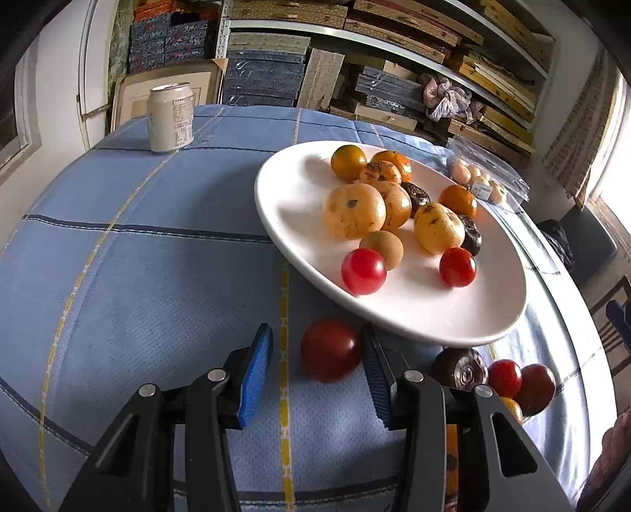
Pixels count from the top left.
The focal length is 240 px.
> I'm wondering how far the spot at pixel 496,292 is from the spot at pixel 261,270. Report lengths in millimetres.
roughly 194 millimeters
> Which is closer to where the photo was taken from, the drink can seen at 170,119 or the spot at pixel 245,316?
the spot at pixel 245,316
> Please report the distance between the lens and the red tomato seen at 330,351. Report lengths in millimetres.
roughly 102 millimeters
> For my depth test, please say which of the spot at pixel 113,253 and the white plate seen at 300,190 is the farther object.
the white plate seen at 300,190
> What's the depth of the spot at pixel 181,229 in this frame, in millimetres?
roughly 165 millimeters
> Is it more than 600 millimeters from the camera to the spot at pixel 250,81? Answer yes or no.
yes
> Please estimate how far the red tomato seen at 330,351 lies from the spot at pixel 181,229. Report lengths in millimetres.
roughly 144 millimeters
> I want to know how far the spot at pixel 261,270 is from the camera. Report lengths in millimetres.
roughly 156 millimeters
